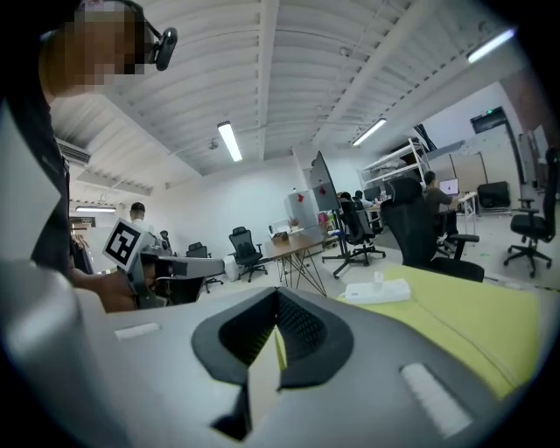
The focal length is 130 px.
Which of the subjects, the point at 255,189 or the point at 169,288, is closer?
the point at 169,288

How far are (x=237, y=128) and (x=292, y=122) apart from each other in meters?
1.040

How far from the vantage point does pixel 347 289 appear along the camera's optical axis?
427mm

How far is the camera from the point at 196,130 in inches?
69.37

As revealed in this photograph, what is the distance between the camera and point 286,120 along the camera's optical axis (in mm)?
2251

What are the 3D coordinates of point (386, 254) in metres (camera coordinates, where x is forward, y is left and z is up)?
(1.857, -1.821, -0.565)

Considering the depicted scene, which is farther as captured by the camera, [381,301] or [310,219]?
[310,219]

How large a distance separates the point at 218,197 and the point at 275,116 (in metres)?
2.270

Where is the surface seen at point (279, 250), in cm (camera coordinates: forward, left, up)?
(141.7, 0.1, -32.3)

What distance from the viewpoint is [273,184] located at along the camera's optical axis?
3370mm

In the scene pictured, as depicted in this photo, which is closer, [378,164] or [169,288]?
[169,288]

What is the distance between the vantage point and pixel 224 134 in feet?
5.405

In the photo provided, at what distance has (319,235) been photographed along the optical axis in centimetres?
287.7

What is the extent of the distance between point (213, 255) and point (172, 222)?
1424mm

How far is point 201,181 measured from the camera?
3102 mm

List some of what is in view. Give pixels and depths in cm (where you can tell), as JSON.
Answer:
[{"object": "ribbed white ceiling", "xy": [288, 79]}, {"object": "small white charger", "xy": [378, 278], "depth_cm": 33.8}]

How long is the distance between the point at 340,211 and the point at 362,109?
97.22 inches

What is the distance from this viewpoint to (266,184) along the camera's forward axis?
3347mm
